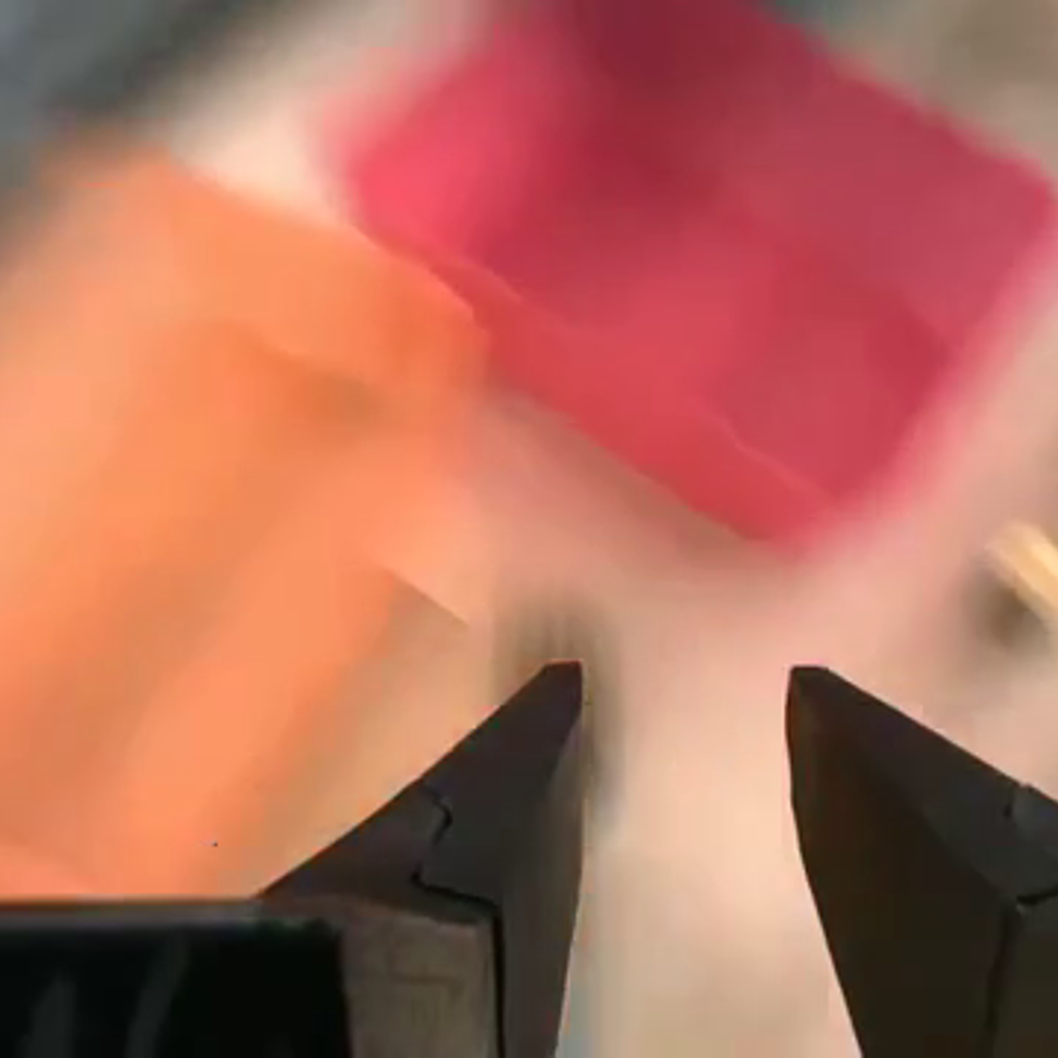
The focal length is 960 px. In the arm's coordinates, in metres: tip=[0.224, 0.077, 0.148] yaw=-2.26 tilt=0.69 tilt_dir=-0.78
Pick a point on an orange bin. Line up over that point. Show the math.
Orange bin: at (39, 530)
Where the gripper would land: (597, 803)
Gap right in the image ≈ -0.160 m
Gap up in the image ≈ 0.073 m
Image right, in the arm's axes = (cos(yaw), sin(yaw)) = (cos(-2.26), sin(-2.26)) = (-0.636, -0.772)
Image up, in the arm's axes = (-sin(yaw), cos(yaw)) = (0.772, -0.636)
Move = gap right * image right + gap up * image up = -0.160 * (-0.636, -0.772) + 0.073 * (0.772, -0.636) = (0.158, 0.077) m
Goal = tip + move = (0.224, 0.077) + (0.158, 0.077) = (0.382, 0.154) m
Length of the move = sqrt(0.158^2 + 0.077^2) = 0.176 m
Lined up already (within 0.02 m)? 0.176 >= 0.02, so no
